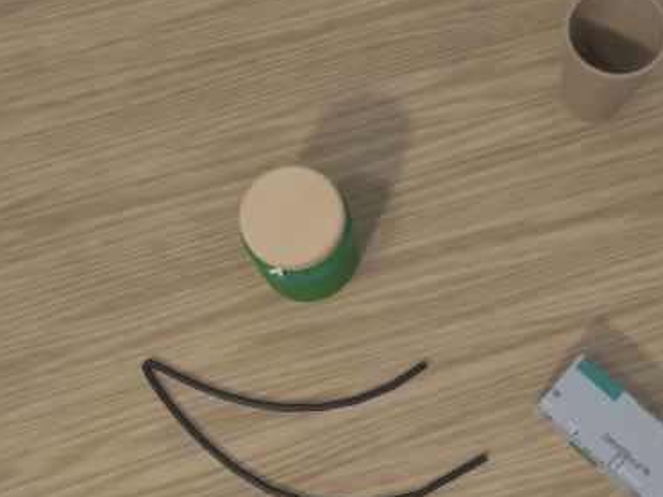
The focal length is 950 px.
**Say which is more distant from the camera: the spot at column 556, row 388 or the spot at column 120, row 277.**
The spot at column 120, row 277

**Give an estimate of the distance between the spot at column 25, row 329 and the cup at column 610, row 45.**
18.0 inches

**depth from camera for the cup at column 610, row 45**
26.1 inches

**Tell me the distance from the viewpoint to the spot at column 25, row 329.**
26.7 inches

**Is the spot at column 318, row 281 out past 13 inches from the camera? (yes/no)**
Yes

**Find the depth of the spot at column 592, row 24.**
25.3 inches

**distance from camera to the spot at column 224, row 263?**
26.7 inches

